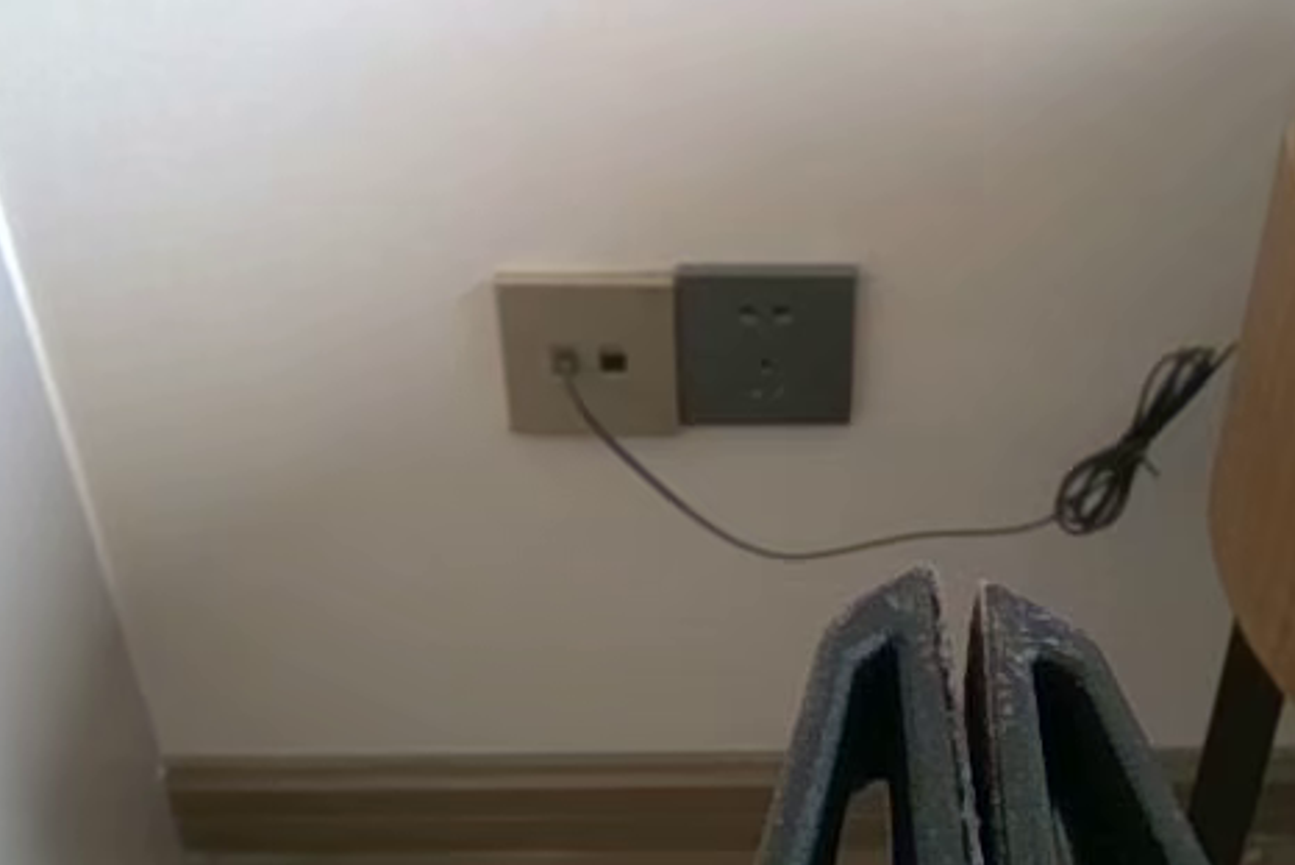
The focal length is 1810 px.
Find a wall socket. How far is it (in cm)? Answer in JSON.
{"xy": [590, 321], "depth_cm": 90.7}
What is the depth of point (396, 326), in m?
0.912
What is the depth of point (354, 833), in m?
1.144
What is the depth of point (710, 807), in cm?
114.2
